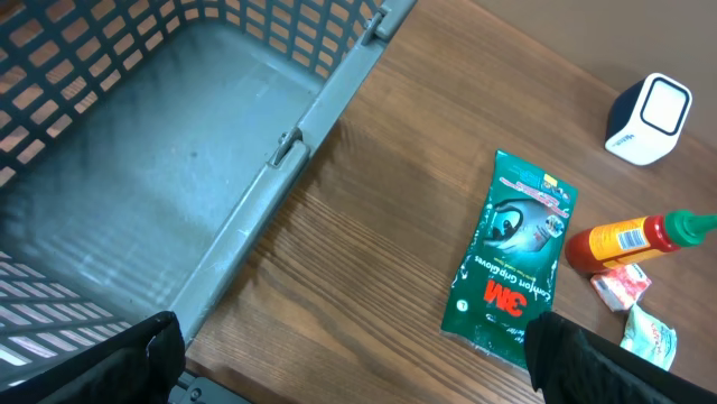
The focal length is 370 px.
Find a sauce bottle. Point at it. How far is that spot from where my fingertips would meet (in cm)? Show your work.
Where the fingertips would meet: at (356, 331), depth ≈ 9.5 cm
Sauce bottle: at (608, 246), depth ≈ 46.9 cm
Forward = object depth − fingertip depth = 46.9 − 9.5 = 37.4 cm
Right of the fingertips ≈ 32.5 cm
Down from the fingertips ≈ 2.3 cm
Straight-line distance = √(forward² + right² + down²) = √(37.4² + 32.5² + 2.3²) = 49.6 cm
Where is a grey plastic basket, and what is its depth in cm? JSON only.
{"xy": [158, 89], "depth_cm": 44.9}
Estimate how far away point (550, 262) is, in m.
0.494
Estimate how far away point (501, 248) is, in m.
0.486
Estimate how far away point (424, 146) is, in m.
0.535
